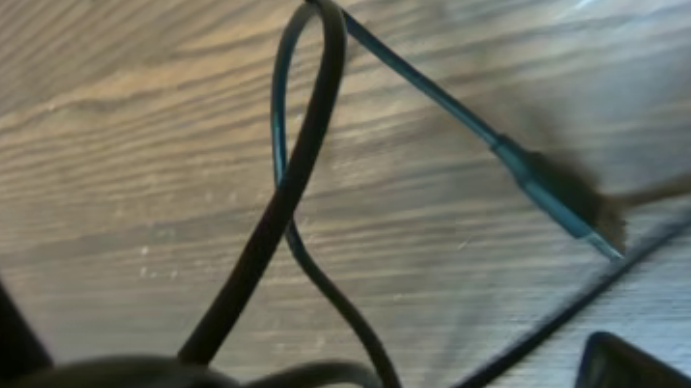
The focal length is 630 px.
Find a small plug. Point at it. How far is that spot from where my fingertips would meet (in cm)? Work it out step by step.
Where the fingertips would meet: at (294, 362), depth ~ 9.5 cm
Small plug: at (552, 184), depth ~ 19.5 cm
Ahead = object depth - fingertip depth = 19.5 - 9.5 = 10.0 cm
Right of the fingertips ~ 8.0 cm
Down from the fingertips ~ -1.9 cm
Total distance = sqrt(ahead**2 + right**2 + down**2) = sqrt(10.0**2 + 8.0**2 + (-1.9)**2) = 12.9 cm
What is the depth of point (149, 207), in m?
0.295
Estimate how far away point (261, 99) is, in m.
0.251
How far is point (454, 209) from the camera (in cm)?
21.7
